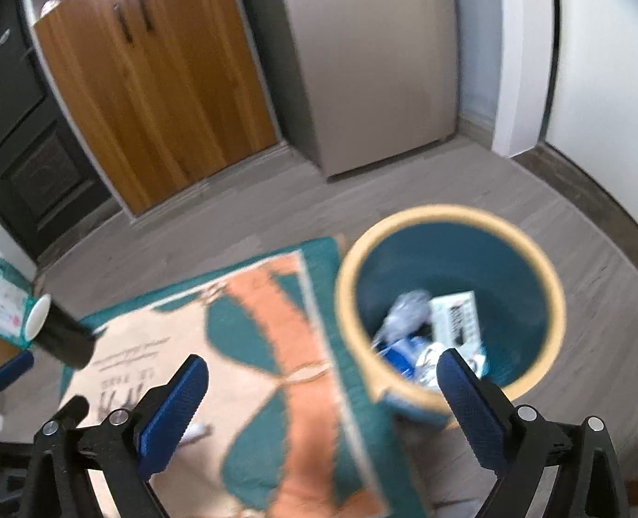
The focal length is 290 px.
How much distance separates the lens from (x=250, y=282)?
36.9cm

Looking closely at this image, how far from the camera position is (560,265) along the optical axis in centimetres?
53.8

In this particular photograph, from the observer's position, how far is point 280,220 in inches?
31.97

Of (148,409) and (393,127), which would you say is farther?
(393,127)

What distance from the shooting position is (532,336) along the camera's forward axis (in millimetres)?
256

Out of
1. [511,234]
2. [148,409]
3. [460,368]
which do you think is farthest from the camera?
[511,234]

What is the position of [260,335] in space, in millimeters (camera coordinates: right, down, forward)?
(-69, 88, 320)

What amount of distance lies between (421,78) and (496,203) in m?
0.45

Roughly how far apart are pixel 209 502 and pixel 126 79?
3.184ft

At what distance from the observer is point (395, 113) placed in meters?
0.78

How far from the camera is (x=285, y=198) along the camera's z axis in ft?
2.87

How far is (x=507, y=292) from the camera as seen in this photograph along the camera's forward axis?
1.078ft

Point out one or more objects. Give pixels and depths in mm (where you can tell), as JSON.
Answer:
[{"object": "cup", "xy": [56, 330]}, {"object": "white carton", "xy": [458, 319], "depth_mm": 398}, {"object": "rug", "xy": [277, 340], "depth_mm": 310}]

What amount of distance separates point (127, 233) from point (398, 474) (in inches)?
47.38

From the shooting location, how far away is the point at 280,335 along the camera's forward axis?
12.35 inches

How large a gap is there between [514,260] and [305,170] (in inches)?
30.61

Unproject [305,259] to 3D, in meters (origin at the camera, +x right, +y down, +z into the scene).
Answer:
(-0.017, 0.001, 0.371)

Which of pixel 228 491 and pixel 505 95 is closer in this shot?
pixel 228 491
